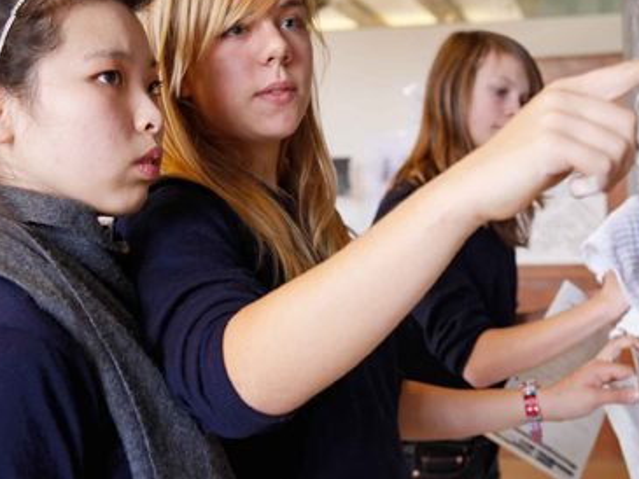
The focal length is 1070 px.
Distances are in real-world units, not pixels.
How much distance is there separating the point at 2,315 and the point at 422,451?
4.29 ft

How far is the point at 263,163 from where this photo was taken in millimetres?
1214

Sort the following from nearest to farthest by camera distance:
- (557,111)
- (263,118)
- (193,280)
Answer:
1. (557,111)
2. (193,280)
3. (263,118)

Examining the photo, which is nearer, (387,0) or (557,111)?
(557,111)

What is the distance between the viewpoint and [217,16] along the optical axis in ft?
3.56

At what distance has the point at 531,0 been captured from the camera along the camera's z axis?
5787 millimetres

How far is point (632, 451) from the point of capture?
183cm

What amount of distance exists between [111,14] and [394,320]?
39cm

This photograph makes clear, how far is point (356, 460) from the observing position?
106 centimetres

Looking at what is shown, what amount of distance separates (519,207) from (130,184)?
40 cm

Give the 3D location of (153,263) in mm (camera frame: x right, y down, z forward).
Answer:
(-142, 20, 929)

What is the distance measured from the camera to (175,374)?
86 centimetres

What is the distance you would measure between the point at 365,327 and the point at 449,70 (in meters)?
1.43

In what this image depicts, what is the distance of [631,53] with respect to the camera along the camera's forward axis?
287 centimetres

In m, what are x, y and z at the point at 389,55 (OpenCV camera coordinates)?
(0.38, -1.00, 5.78)

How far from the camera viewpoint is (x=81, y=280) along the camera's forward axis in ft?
2.92

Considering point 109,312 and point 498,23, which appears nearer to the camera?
point 109,312

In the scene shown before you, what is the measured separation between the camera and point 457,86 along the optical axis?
207cm

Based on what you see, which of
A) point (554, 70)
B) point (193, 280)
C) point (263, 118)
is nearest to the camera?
point (193, 280)

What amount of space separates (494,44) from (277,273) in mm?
1195

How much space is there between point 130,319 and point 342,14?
17.3 feet

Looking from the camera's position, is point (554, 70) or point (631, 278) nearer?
point (631, 278)

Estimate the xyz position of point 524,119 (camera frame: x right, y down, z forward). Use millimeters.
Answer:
(124, -72, 638)
